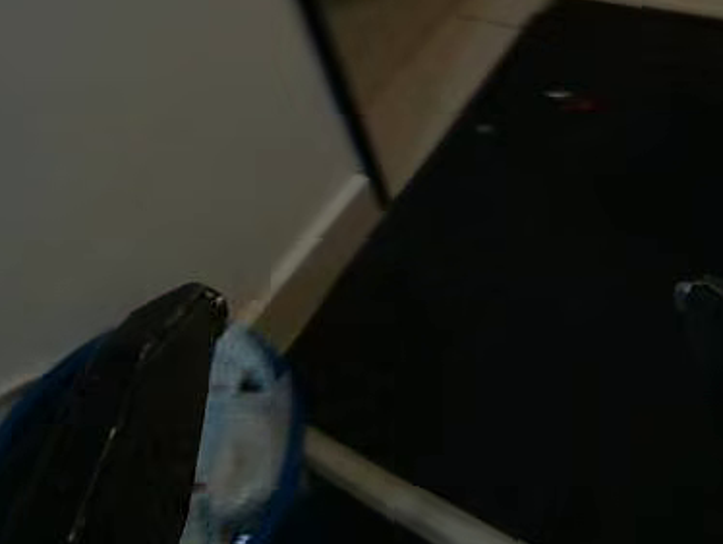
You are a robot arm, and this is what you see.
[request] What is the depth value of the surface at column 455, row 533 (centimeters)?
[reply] 87.4 centimeters
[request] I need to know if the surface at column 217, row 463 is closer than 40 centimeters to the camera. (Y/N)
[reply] N
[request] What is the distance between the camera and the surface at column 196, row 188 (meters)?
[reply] 0.864 meters
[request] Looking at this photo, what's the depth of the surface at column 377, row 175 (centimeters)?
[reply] 111.4 centimeters
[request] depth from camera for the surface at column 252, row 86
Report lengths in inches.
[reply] 34.5 inches
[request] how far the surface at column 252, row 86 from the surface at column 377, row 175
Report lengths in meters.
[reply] 0.287 meters
